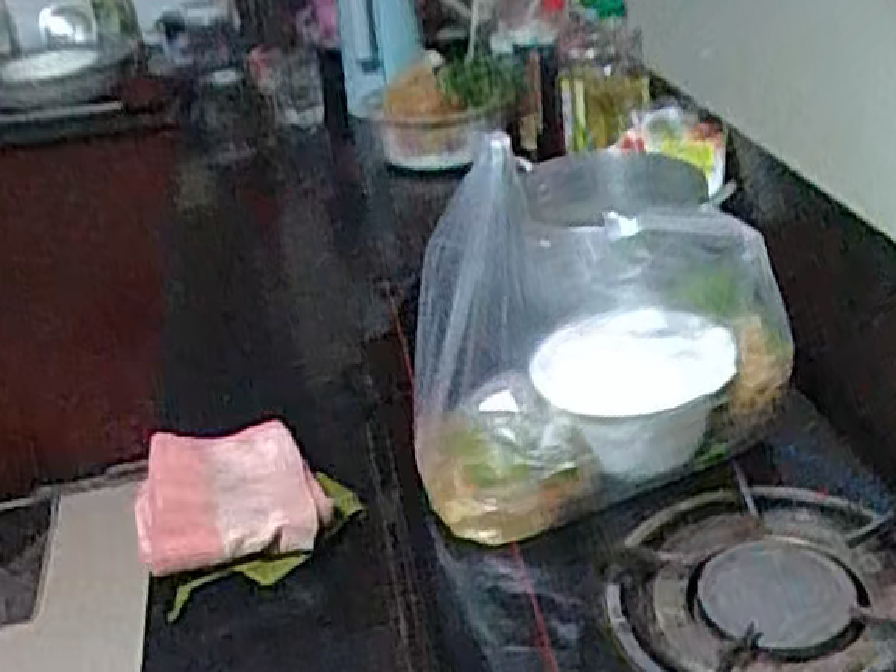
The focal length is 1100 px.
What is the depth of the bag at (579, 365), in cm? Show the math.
Edges: (499, 132), (499, 546)
Real span: about 27.2 cm
Span in pixels = 546 - 132 = 414 px
Depth = focal length * real span / span in pixels = 1100 * 27.2 / 414 = 72.3 cm
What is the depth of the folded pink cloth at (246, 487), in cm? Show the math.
Edges: (134, 505), (333, 505)
Real span: about 16.3 cm
Span in pixels = 333 - 134 = 199 px
Depth = focal length * real span / span in pixels = 1100 * 16.3 / 199 = 90.1 cm
